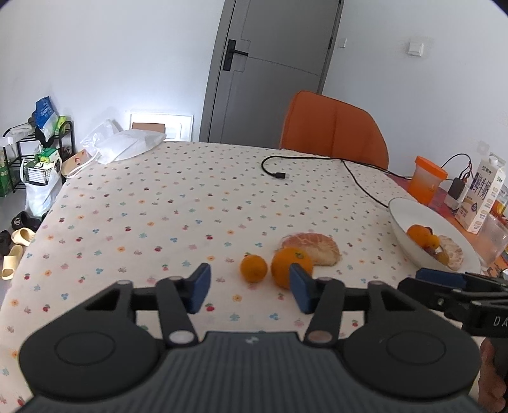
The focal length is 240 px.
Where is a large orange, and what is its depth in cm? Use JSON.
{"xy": [284, 257], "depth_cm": 20.4}
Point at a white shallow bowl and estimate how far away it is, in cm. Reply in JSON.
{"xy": [408, 213], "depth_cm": 36.7}
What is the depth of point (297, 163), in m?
0.508
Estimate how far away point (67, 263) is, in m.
0.169
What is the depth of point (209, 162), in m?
0.414
